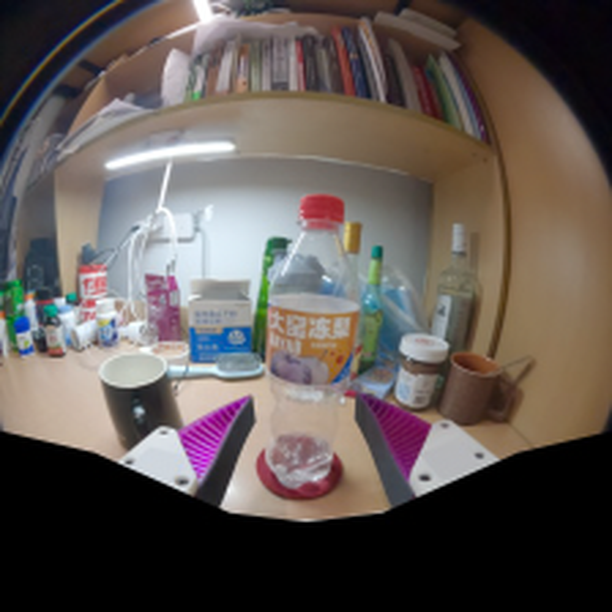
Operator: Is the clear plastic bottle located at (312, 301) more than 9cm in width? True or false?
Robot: False
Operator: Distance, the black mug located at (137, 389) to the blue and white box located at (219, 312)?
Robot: 27.3cm
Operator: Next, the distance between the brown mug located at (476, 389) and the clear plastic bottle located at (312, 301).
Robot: 29.7cm
